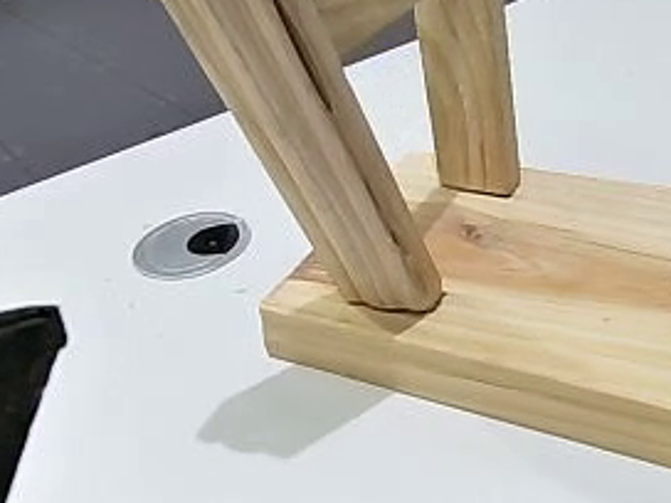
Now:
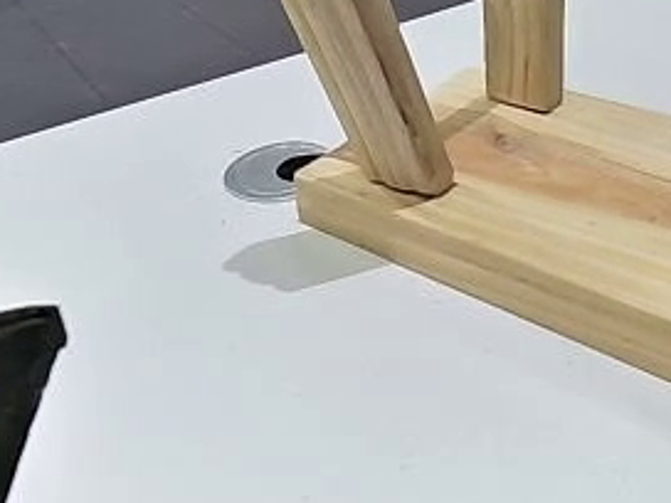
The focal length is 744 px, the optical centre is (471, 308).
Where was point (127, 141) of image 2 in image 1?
[34, 225]
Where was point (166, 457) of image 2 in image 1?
out of view
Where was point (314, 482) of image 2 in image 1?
out of view
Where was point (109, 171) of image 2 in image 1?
[17, 258]
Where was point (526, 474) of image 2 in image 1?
out of view
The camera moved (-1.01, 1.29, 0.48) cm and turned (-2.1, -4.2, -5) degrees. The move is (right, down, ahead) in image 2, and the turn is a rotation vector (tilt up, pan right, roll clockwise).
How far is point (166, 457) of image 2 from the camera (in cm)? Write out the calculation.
Match in image 1: out of view, so can't triangulate
Depth by eye ≈ 24.9 cm
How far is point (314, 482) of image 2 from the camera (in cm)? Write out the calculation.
Match in image 1: out of view, so can't triangulate
Depth by eye ≈ 23.7 cm
